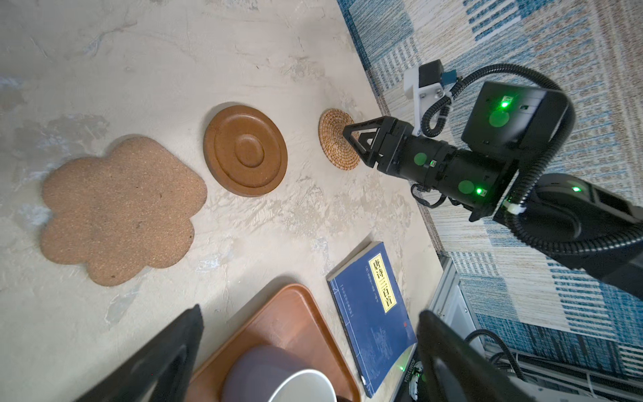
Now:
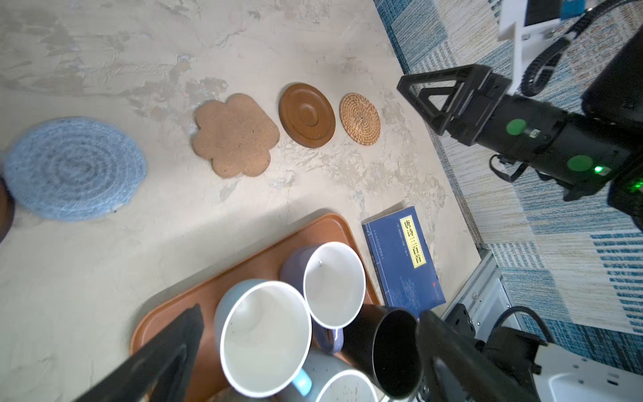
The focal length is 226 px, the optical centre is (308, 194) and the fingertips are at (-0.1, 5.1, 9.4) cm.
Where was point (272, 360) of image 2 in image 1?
out of view
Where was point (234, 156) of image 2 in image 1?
[129, 246]
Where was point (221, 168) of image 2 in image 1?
[105, 274]
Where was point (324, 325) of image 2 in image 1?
out of view
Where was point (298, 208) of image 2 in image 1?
[243, 288]
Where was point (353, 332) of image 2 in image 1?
out of view
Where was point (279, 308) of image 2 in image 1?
out of view
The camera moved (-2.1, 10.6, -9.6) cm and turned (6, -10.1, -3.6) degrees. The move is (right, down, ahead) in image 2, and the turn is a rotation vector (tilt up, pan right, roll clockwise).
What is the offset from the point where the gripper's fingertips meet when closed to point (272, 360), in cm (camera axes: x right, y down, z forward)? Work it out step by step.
Match in image 1: out of view, so can't triangulate
Depth ≈ 21.7 cm
Right of the camera ≈ -3.5 cm
Down from the camera ≈ 15.0 cm
From the fingertips = (right, down, depth) − fingertips = (-3.5, 15.0, 21.7) − (-0.1, 5.1, 9.4) = (-3.4, 9.9, 12.3) cm
Between the fingers? no
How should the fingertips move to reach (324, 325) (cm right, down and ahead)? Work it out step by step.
Match in image 1: out of view, so can't triangulate
Depth ≈ 23.9 cm
Right of the camera ≈ 1.7 cm
Down from the camera ≈ 13.0 cm
From the fingertips = (right, down, depth) − fingertips = (1.7, 13.0, 23.9) − (-0.1, 5.1, 9.4) = (1.8, 7.9, 14.5) cm
Between the fingers? no
